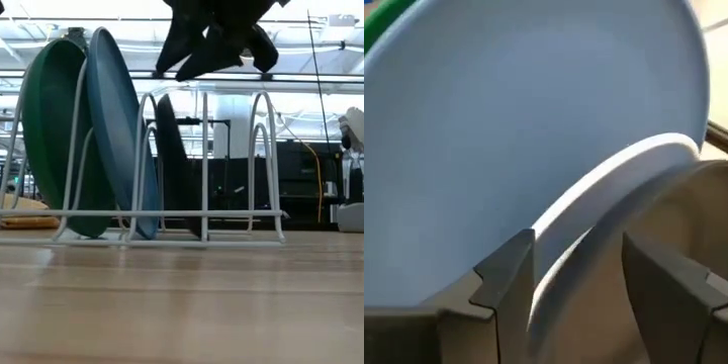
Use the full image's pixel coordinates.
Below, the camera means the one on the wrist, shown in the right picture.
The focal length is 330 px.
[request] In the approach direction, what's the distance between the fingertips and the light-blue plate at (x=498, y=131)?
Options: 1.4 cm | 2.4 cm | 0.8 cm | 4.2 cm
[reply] 4.2 cm
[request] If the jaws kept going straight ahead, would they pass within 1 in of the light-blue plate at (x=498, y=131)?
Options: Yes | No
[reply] No
